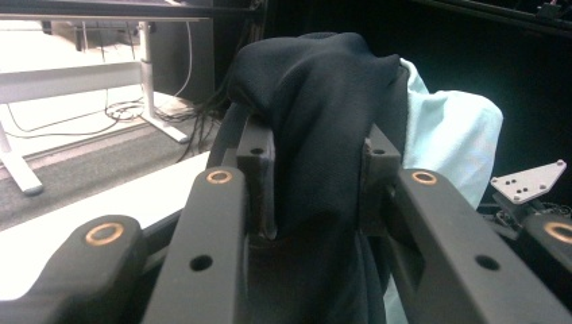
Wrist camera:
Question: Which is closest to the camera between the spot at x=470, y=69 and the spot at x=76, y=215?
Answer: The spot at x=76, y=215

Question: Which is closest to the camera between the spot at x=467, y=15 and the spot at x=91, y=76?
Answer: The spot at x=467, y=15

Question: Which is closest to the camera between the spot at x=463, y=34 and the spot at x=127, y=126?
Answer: The spot at x=463, y=34

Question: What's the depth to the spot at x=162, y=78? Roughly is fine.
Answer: About 200 cm

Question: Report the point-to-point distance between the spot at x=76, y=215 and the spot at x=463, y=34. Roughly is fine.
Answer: About 125 cm

